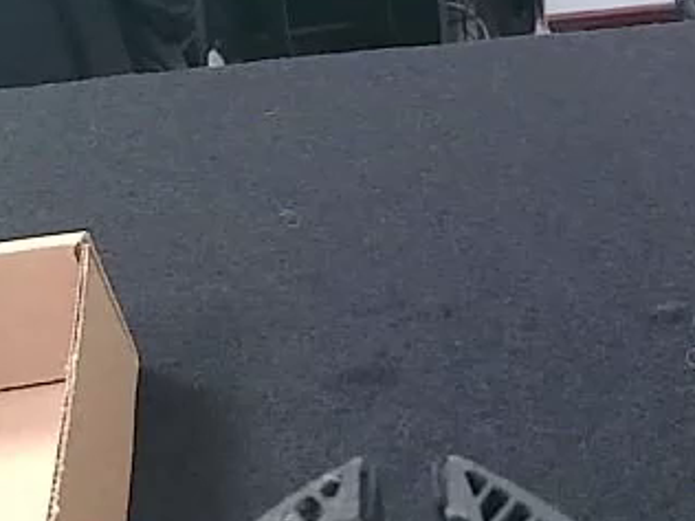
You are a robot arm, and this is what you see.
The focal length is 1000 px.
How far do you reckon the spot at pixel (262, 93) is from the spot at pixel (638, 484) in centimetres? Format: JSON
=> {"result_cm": 22.7}
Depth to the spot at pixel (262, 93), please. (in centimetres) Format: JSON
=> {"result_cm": 40.2}
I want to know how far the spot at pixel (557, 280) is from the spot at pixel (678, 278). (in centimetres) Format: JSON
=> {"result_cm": 3.7}
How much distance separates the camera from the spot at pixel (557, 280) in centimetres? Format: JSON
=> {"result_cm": 30.1}
